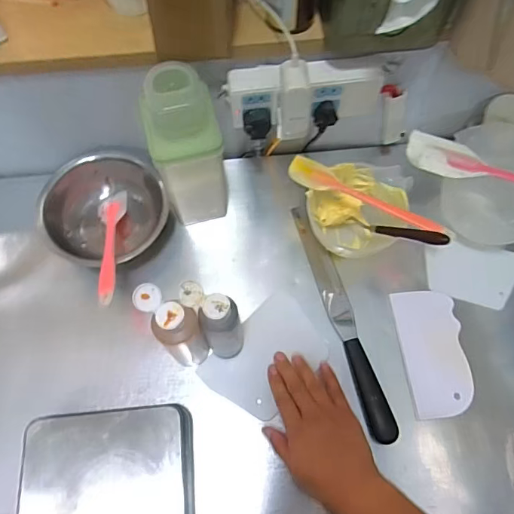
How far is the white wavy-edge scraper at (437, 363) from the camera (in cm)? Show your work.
Endpoints: (419, 291), (449, 417)
True size ≈ 15.8 cm
Apparent size = √((449 − 419)² + (417 − 291)²) = 130 px
Focal length ≈ 450 px
Depth = focal length × true size / apparent size = 450 × 15.8 / 130 = 54.7 cm
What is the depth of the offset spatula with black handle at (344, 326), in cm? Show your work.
Endpoints: (303, 207), (388, 444)
True size ≈ 32.3 cm
Apparent size = √((388 − 303)² + (444 − 207)²) = 252 px
Depth = focal length × true size / apparent size = 450 × 32.3 / 252 = 57.7 cm
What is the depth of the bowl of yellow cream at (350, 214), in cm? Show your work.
Endpoints: (306, 207), (409, 207)
True size ≈ 13.5 cm
Apparent size = 409 − 306 = 103 px
Depth = focal length × true size / apparent size = 450 × 13.5 / 103 = 59.0 cm
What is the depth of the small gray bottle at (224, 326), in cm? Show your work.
Endpoints: (213, 293), (230, 358)
True size ≈ 7.4 cm
Apparent size = √((230 − 213)² + (358 − 293)²) = 67 px
Depth = focal length × true size / apparent size = 450 × 7.4 / 67 = 49.7 cm
